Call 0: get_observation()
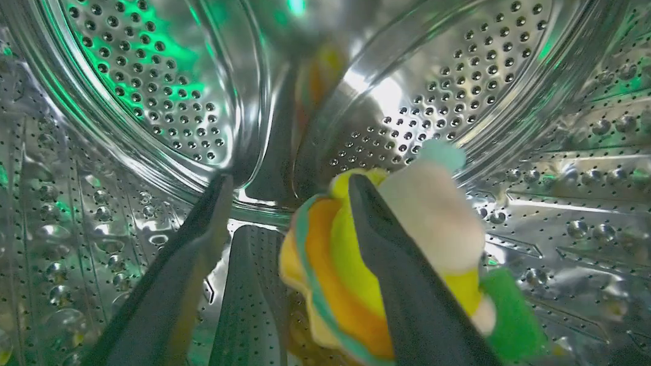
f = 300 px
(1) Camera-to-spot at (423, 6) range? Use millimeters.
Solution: I'd estimate 277 mm.
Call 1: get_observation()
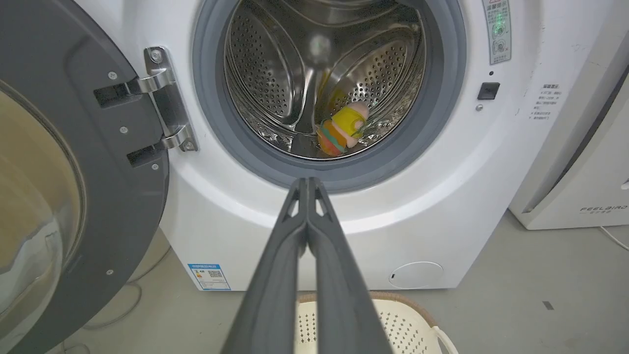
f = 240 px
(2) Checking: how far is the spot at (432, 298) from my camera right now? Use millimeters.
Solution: Close to 563 mm.
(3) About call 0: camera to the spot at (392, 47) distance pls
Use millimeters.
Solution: Looks like 298 mm.
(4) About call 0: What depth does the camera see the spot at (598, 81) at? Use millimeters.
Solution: Maybe 276 mm.
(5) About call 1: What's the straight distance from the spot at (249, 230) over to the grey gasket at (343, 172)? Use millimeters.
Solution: roughly 198 mm
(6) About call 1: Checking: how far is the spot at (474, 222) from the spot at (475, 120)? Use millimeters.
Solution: It's about 193 mm.
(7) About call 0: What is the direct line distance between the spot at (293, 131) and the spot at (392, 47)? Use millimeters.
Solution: Roughly 132 mm.
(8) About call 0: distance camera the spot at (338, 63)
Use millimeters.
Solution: 299 mm, roughly.
